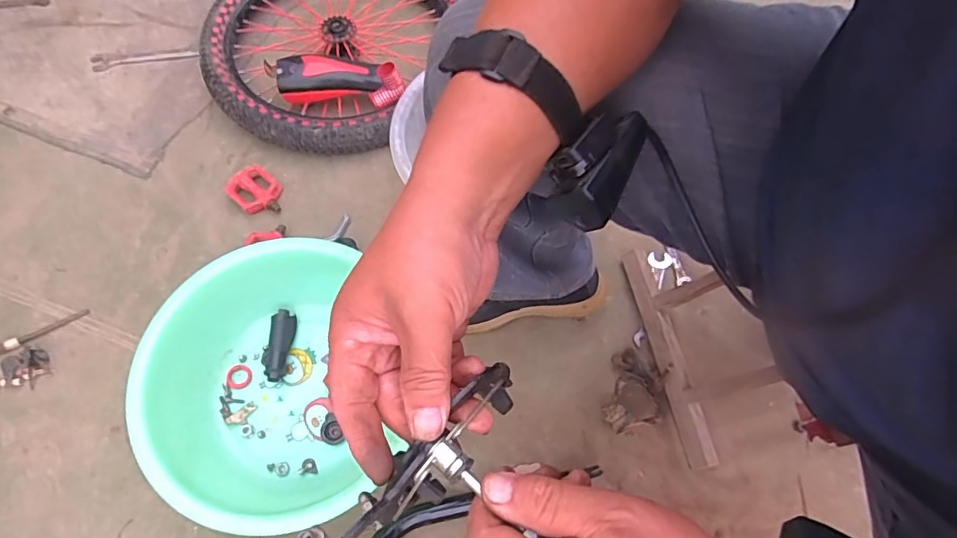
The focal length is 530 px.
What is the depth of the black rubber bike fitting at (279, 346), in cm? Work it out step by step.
Opposite edges: (287, 309), (272, 382)
True size ≈ 10.9 cm
Size in the image = √((287 − 272)² + (382 − 309)²) = 75 px
Depth = focal length × true size ÷ size in the image = 530 × 10.9 ÷ 75 = 77.0 cm
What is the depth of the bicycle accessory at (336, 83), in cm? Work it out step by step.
Opposite edges: (274, 78), (406, 82)
True size ≈ 22.8 cm
Size in the image = √((406 − 274)² + (82 − 78)²) = 132 px
Depth = focal length × true size ÷ size in the image = 530 × 22.8 ÷ 132 = 91.5 cm
